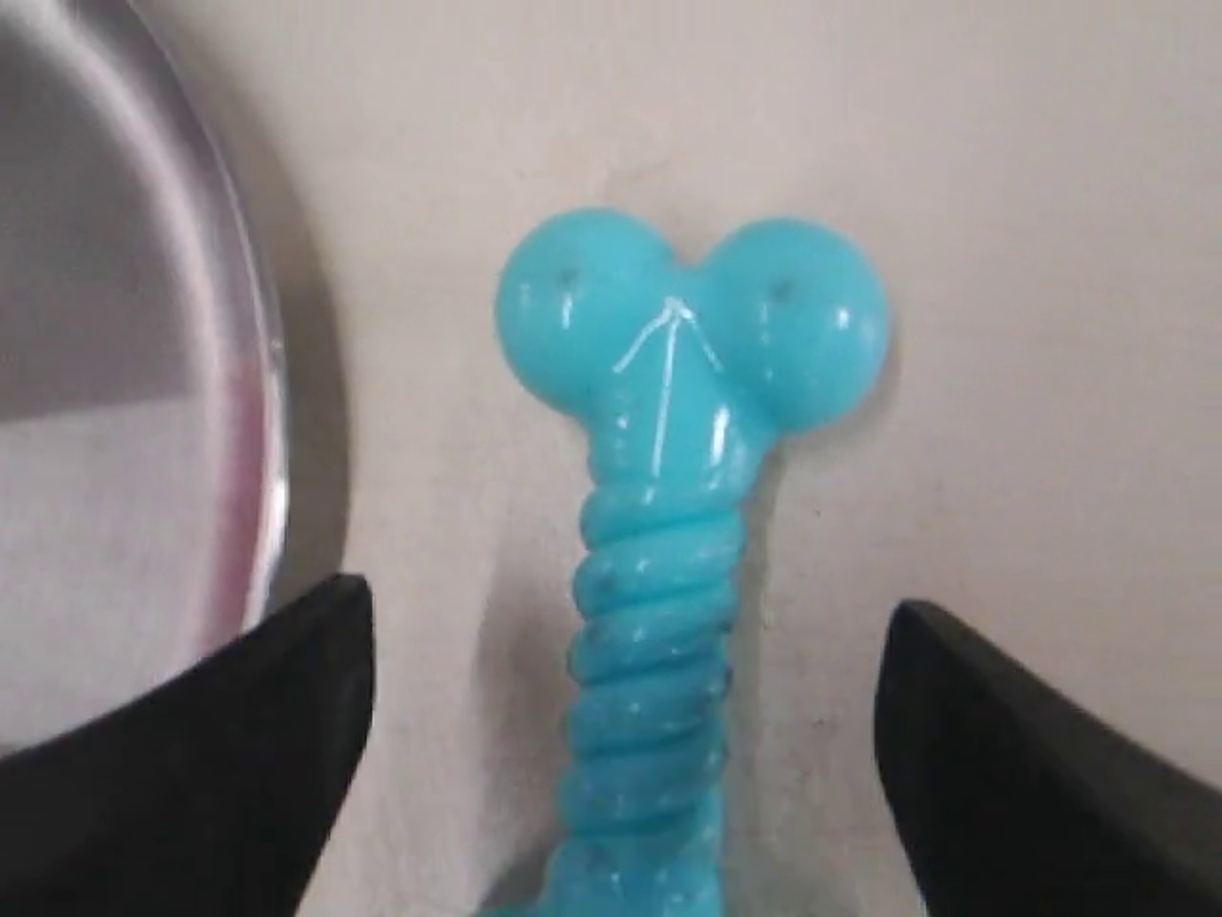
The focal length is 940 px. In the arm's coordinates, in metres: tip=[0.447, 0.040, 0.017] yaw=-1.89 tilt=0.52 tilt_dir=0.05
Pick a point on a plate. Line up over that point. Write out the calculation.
Plate: at (142, 363)
Going straight down, the gripper lands at: (636, 669)
Offset right in the picture ≈ -0.098 m
Offset up in the picture ≈ 0.049 m
Picture right, in the arm's axes = (cos(yaw), sin(yaw)) = (cos(-1.89), sin(-1.89)) = (-0.314, -0.949)
Picture up, in the arm's axes = (-sin(yaw), cos(yaw)) = (0.949, -0.314)
Move = offset right * picture right + offset up * picture up = -0.098 * (-0.314, -0.949) + 0.049 * (0.949, -0.314) = (0.077, 0.078) m
Target = tip + move = (0.447, 0.040) + (0.077, 0.078) = (0.524, 0.118) m
Distance to move = sqrt(0.077^2 + 0.078^2) = 0.110 m
Already lined up (within 0.02 m)? 0.110 >= 0.02, so no
